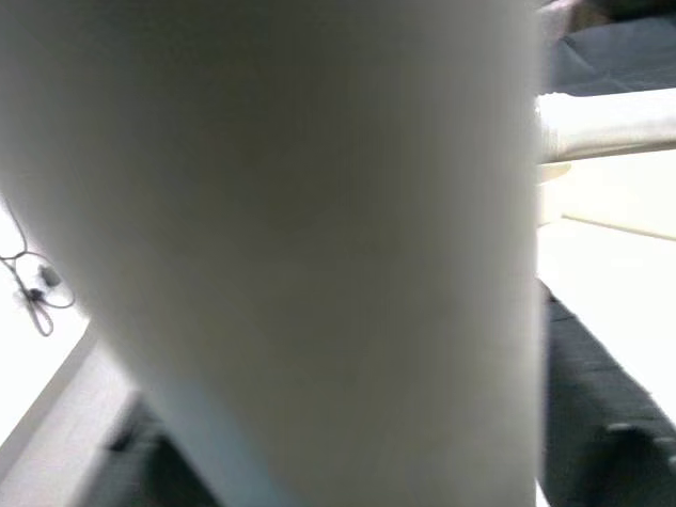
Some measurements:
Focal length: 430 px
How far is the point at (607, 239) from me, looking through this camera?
From the viewpoint of this photo, the point at (607, 239) is 276mm away.
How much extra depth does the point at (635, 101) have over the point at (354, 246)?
The extra depth of the point at (635, 101) over the point at (354, 246) is 230mm.
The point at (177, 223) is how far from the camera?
In camera coordinates, the point at (177, 223) has a depth of 45mm.
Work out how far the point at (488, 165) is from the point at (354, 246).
The segment joining the point at (488, 165) and the point at (354, 246) has a length of 17mm.
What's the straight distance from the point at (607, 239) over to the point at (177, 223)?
The actual distance between the point at (607, 239) and the point at (177, 223) is close to 299mm.
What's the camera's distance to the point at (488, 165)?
The distance from the camera to the point at (488, 165) comes out to 46mm.
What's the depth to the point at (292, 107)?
The point at (292, 107) appears at a camera distance of 42mm.
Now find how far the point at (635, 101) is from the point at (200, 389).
The vector from the point at (200, 389) to the point at (635, 101) has a length of 326mm.
